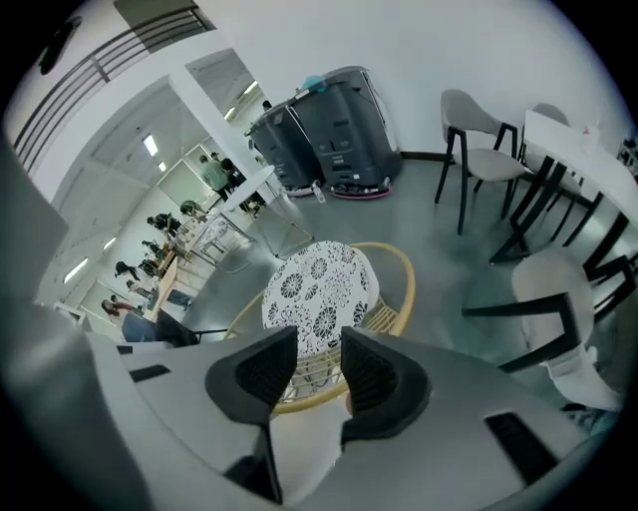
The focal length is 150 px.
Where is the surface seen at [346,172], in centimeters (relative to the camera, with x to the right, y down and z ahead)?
(24.8, -71.2, 120.8)

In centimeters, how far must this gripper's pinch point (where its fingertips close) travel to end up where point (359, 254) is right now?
41.5

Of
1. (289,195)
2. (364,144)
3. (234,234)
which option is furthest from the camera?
(234,234)

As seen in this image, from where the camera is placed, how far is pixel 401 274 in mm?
849

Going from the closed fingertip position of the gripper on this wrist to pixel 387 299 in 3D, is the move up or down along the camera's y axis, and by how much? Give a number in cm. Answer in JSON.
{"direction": "down", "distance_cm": 21.4}

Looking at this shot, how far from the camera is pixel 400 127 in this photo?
117.7cm

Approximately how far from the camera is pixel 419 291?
2.460 feet

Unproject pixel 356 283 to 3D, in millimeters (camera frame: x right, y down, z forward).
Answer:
(113, 88, 430)

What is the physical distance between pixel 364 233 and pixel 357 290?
32.00 inches

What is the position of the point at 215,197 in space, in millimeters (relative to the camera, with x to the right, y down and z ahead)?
(-4366, -2435, 5522)

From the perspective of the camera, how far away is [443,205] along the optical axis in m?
0.945

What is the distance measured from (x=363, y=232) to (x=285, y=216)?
1.040m

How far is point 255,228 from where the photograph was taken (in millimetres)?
2012

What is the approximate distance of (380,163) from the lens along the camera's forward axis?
106.6 cm

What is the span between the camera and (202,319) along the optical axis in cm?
148.7

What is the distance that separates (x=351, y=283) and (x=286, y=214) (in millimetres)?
1582

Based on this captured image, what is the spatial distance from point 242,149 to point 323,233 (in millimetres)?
1640

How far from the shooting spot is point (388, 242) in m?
1.003

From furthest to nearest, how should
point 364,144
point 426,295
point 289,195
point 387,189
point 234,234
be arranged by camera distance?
point 234,234 → point 289,195 → point 387,189 → point 364,144 → point 426,295

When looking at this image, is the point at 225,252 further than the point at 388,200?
Yes

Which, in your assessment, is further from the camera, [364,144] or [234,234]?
[234,234]

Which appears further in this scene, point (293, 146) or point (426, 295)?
point (293, 146)

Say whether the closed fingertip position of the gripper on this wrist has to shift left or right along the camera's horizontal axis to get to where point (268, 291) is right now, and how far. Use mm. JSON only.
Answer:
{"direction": "left", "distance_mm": 185}

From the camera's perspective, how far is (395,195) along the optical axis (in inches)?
47.56

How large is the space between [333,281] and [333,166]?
3.788ft

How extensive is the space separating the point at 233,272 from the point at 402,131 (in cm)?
246.9

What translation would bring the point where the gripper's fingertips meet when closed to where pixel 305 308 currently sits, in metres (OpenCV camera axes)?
(-0.034, 0.128, 0.373)
